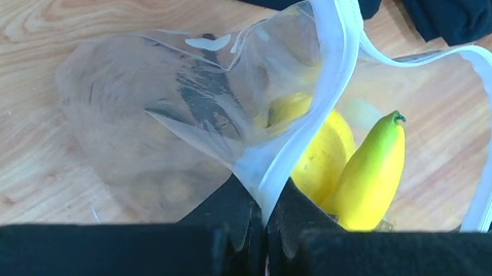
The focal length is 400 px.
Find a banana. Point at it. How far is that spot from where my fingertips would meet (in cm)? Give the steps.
Where the fingertips would meet: pixel (263, 158), depth ≈ 14.9 cm
Banana: pixel (360, 198), depth ≈ 19.4 cm
Ahead = object depth − fingertip depth = 19.4 − 14.9 = 4.5 cm
Right of the fingertips ≈ 4.7 cm
Down from the fingertips ≈ 2.5 cm
Distance = √(ahead² + right² + down²) = √(4.5² + 4.7² + 2.5²) = 7.0 cm
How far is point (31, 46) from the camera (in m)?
0.318
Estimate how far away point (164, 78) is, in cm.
33.1
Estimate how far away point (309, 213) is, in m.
0.088
